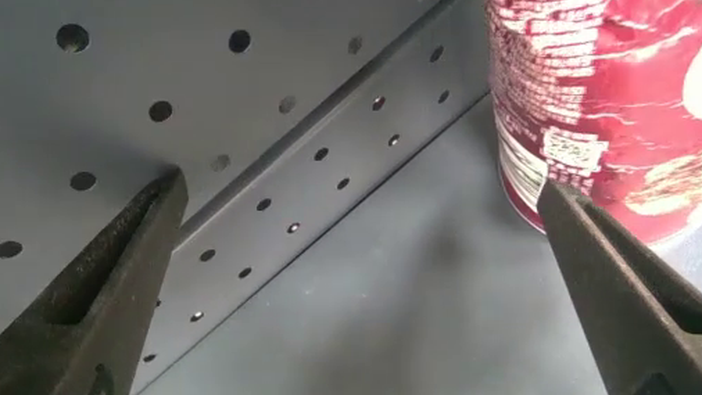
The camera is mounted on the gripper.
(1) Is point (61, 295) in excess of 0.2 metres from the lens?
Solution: No
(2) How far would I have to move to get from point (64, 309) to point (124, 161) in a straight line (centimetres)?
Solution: Estimated: 4.7 centimetres.
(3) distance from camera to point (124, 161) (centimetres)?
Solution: I'd estimate 11.4 centimetres.
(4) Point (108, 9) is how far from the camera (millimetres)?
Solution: 92 millimetres or so.
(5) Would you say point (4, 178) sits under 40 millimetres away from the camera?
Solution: No
